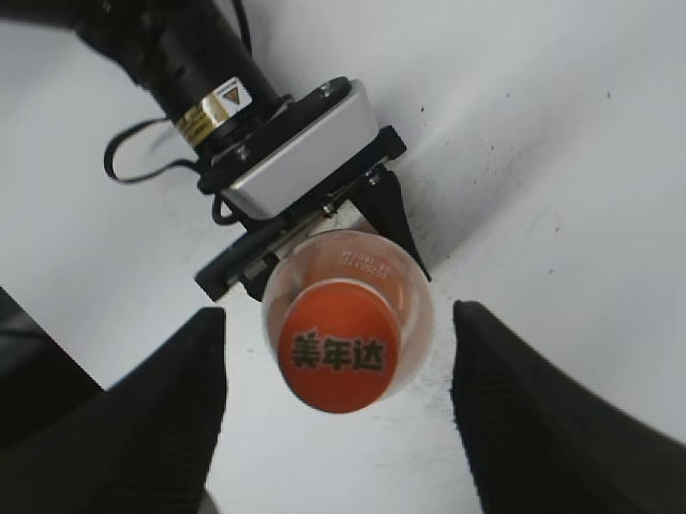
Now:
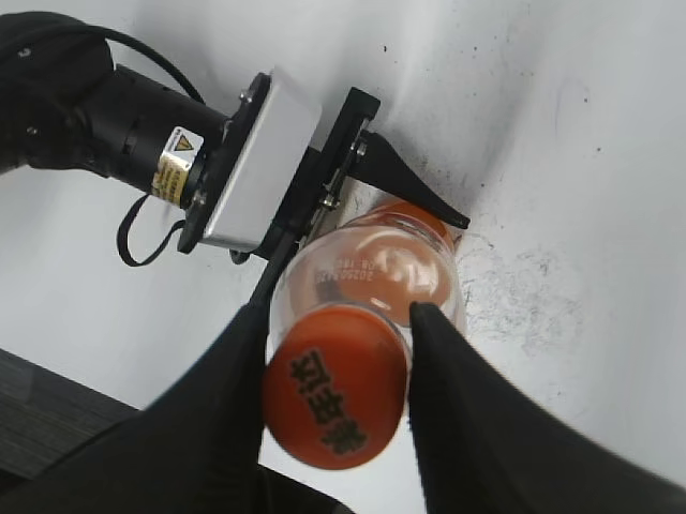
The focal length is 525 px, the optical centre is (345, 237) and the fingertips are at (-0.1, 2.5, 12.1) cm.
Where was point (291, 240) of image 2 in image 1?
[281, 226]
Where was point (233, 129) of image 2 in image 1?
[294, 108]
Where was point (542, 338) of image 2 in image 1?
[446, 405]
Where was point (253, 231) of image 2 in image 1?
[273, 204]
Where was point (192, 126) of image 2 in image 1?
[248, 84]
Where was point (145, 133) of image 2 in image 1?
[203, 67]
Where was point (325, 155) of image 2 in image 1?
[343, 169]
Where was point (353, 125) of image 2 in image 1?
[375, 157]
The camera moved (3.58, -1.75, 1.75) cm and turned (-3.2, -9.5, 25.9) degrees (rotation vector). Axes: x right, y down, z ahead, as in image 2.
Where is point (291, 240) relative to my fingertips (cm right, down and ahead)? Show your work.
Same point in image 1: (281, 226)
Lens distortion: small
Without the rotation = (281, 226) rotated by (3.2, 9.5, -25.9) degrees = (361, 207)
Parallax in x = 361 − 291 = 70 px
Pixels from centre = 361 − 345 = 16 px
Depth = (focal length × move right − pixels from centre × move ahead) ÷ parallax = (525 × 3.58 − 16 × 1.75) ÷ 70 = (1879.5 − 28) ÷ 70 = 1851.5 ÷ 70 = 26.4 cm
Right of the camera = (x − centre x) × depth ÷ focal length = (291 − 345) × 26.4 ÷ 525 = -2.7 cm
Down from the camera = (y − centre y) × depth ÷ focal length = (240 − 237) × 26.4 ÷ 525 = 0.2 cm
Offset = (right, down, depth) − fingertips = (-2.7, 0.2, 26.4) − (-0.1, 2.5, 12.1) = (-2.6, -2.3, 14.3) cm
Between the fingers? no
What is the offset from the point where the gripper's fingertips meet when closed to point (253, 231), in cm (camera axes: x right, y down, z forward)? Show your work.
Same point in image 1: (273, 204)
Lens distortion: small
Without the rotation = (273, 204) rotated by (3.2, 9.5, -25.9) degrees = (344, 191)
Parallax in x = 344 − 253 = 91 px
Pixels from centre = 344 − 345 = -1 px
Depth = (focal length × move right − pixels from centre × move ahead) ÷ parallax = (525 × 3.58 − (-1) × 1.75) ÷ 91 = (1879.5 − (-1.75)) ÷ 91 = 1881.25 ÷ 91 = 20.7 cm
Right of the camera = (x − centre x) × depth ÷ focal length = (253 − 345) × 20.7 ÷ 525 = -3.6 cm
Down from the camera = (y − centre y) × depth ÷ focal length = (231 − 237) × 20.7 ÷ 525 = -0.2 cm
Offset = (right, down, depth) − fingertips = (-3.6, -0.2, 20.7) − (-0.1, 2.5, 12.1) = (-3.5, -2.7, 8.6) cm
Between the fingers? no
